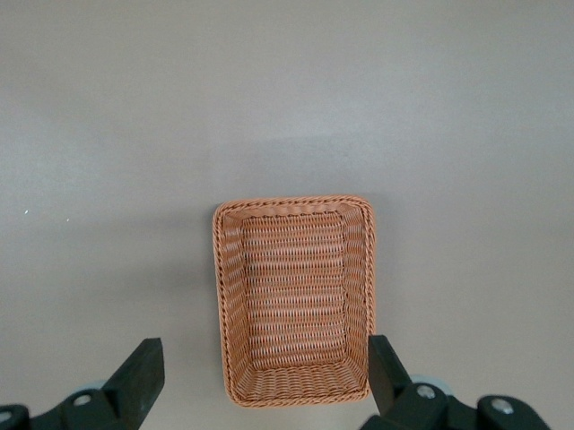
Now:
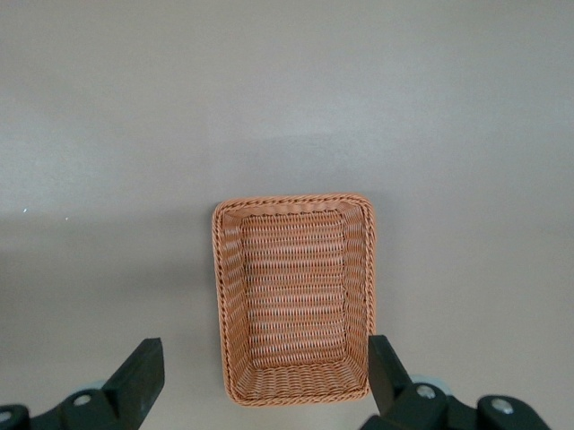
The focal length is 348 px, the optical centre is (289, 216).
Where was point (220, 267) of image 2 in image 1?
[220, 268]
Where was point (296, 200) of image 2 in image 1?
[296, 201]
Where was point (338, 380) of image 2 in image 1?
[338, 381]
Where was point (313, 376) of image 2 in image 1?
[313, 377]
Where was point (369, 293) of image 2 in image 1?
[368, 294]
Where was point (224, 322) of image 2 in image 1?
[225, 323]
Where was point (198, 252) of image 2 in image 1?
[199, 253]
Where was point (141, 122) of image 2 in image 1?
[142, 124]
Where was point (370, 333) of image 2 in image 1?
[370, 334]
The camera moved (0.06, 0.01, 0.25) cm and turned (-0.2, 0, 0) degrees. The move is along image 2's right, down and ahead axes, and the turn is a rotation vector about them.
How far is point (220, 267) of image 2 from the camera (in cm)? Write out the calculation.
Same point in image 1: (220, 268)
Lens distortion: small
Corrected for the turn = (220, 268) rotated by (0.2, 0, 0) degrees = (220, 267)
Parallax in x = 220 - 220 = 0 px, too small to triangulate
Estimated depth ≈ 52.6 cm
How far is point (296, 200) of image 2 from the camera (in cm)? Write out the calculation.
Same point in image 1: (296, 201)
Lens distortion: small
Corrected for the turn = (296, 201) rotated by (0.2, 0, 0) degrees = (296, 200)
Parallax in x = 296 - 296 = 0 px, too small to triangulate
Estimated depth ≈ 51.8 cm
